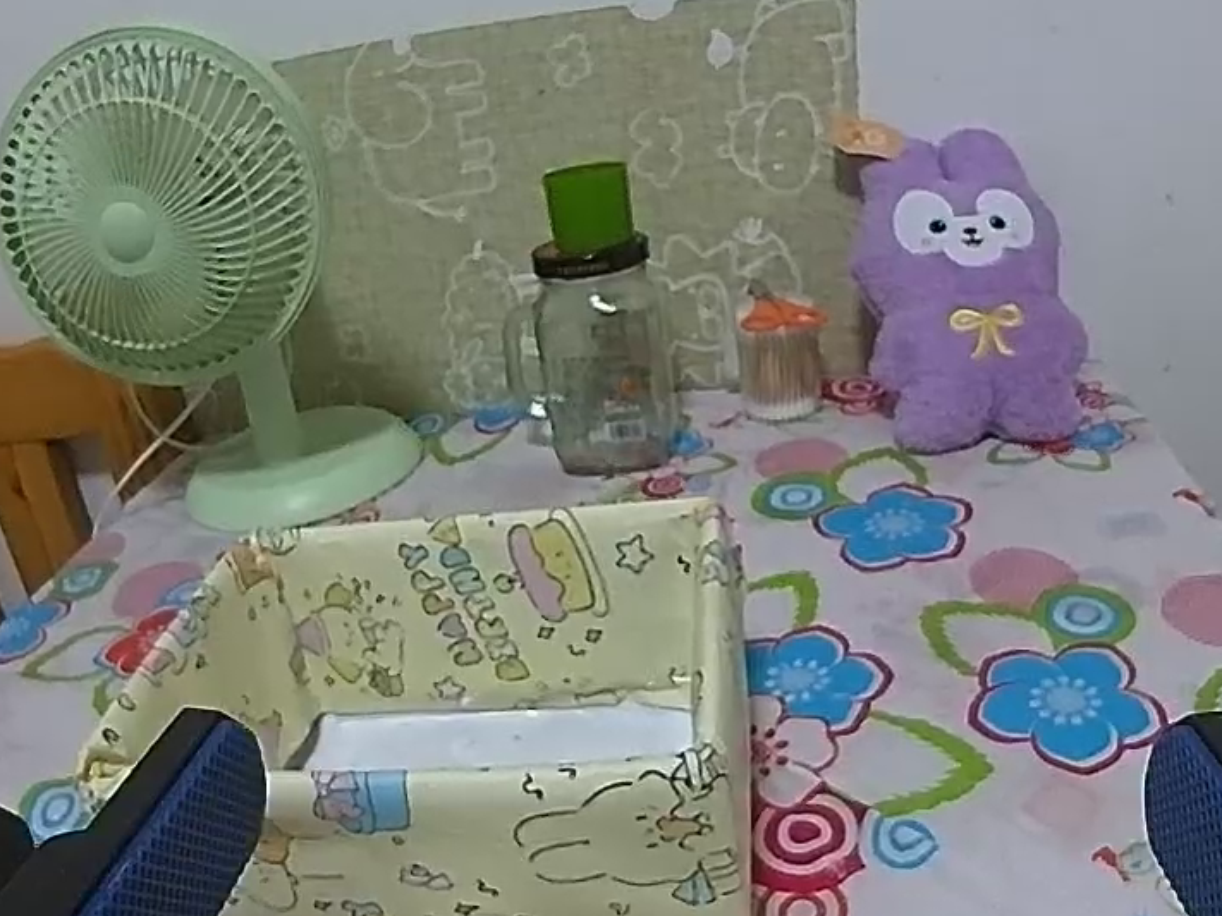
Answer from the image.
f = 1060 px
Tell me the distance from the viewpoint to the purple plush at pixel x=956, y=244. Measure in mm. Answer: 640 millimeters
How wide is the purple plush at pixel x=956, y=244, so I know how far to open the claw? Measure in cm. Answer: 11.8 centimeters
